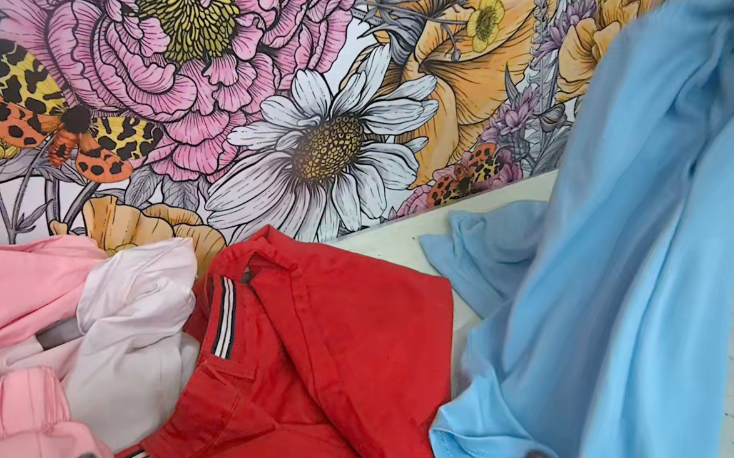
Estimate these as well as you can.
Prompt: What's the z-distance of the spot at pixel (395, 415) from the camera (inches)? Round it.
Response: 15

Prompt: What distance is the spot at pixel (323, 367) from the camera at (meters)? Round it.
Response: 0.39

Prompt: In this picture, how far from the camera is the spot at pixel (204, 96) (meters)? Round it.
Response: 0.44

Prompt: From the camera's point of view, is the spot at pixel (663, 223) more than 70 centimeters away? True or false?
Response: False.

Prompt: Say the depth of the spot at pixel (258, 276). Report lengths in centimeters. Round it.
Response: 47

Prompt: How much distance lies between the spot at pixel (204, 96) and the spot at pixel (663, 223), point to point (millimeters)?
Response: 418

